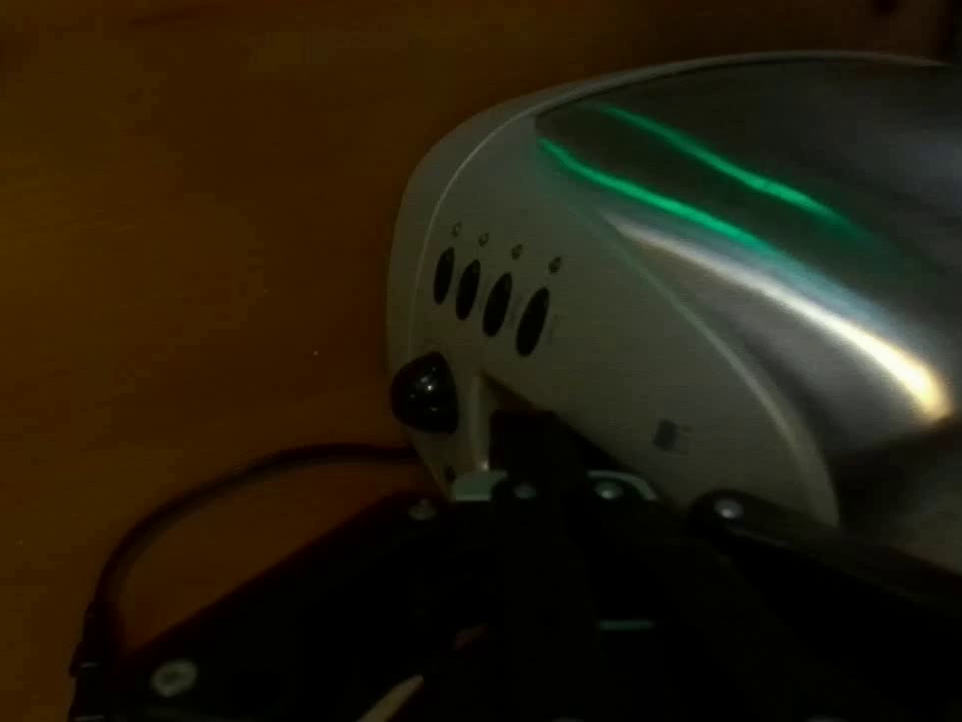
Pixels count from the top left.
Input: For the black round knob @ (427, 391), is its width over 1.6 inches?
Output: No
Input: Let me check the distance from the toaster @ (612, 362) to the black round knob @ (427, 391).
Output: Roughly 2.7 inches
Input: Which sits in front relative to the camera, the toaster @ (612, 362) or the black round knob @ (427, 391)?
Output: The toaster
